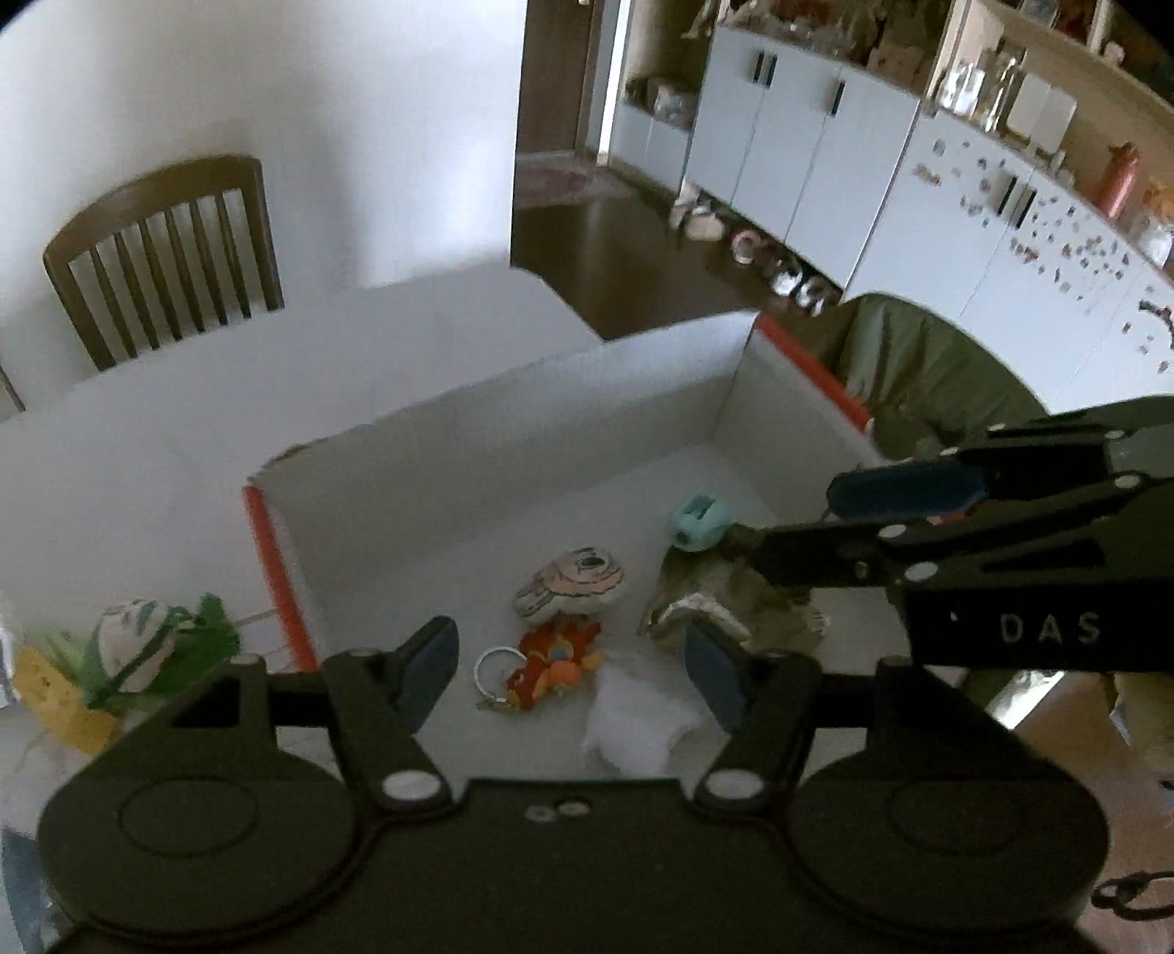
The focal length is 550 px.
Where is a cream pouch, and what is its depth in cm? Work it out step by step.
Location: (573, 591)
Edges: (513, 597), (624, 573)
Apparent span = sqrt((624 - 513)**2 + (597 - 573)**2) = 114 px
Actual span ~ 5.4 cm
Distance from the camera = focal length * actual span / apparent span = 550 * 5.4 / 114 = 26.1 cm
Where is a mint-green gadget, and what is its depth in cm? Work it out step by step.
Location: (701, 522)
Edges: (682, 508), (717, 544)
Apparent span = sqrt((717 - 682)**2 + (544 - 508)**2) = 50 px
Actual span ~ 2.6 cm
Distance from the camera = focal length * actual span / apparent span = 550 * 2.6 / 50 = 28.6 cm
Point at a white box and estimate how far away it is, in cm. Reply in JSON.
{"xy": [558, 456], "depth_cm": 27.7}
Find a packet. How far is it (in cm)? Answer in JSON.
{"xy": [140, 650], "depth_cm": 19.2}
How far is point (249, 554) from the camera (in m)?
0.281
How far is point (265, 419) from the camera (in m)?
0.347
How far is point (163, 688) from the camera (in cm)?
20.5
